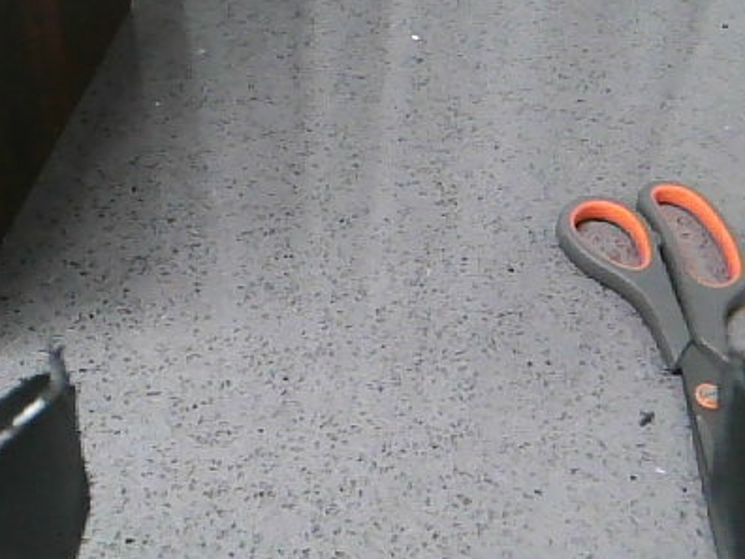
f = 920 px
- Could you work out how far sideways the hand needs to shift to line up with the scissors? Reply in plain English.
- My estimate is 11.5 centimetres right.
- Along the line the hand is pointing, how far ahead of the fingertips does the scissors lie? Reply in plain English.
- That'd be 23.1 centimetres.
